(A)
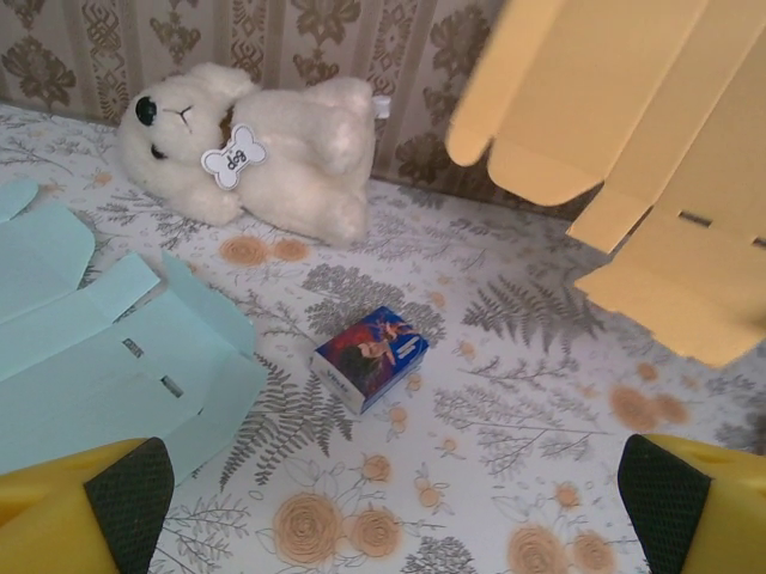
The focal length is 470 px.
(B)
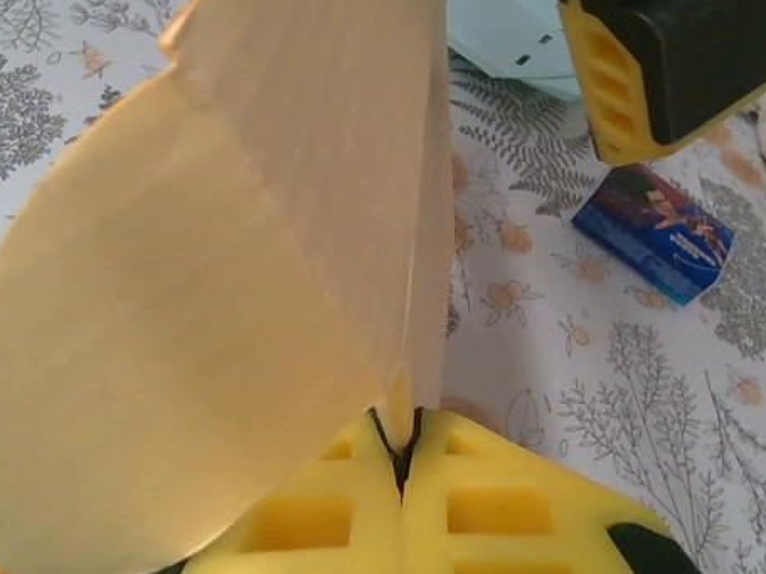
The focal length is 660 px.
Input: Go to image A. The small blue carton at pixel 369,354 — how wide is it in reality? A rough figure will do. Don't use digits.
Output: Five centimetres.
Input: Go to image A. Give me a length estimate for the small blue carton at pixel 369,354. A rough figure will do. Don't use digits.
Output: Eight centimetres.
